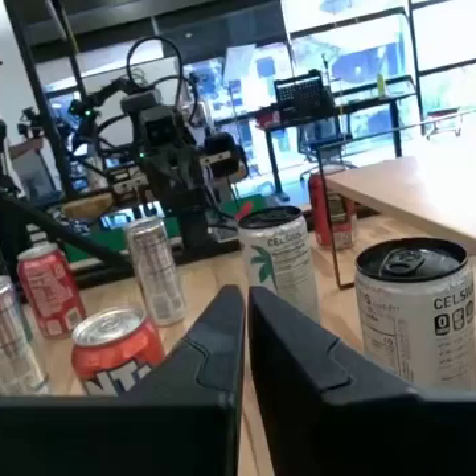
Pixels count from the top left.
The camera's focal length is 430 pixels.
How far sideways must you move the gripper to be aligned with the red can seen at [118, 351]?
[A] left 7.7 centimetres
[B] right 7.7 centimetres
Answer: A
Checking: how far is the red can seen at [118, 351] from my camera right now?
[A] 30.6 centimetres
[B] 19.4 centimetres
[C] 12.3 centimetres
Answer: A
Quick one: in the hand's frame, is the red can seen at [118, 351] up or down from the tool line, and how far?
[A] down 13.0 centimetres
[B] up 13.0 centimetres
Answer: A
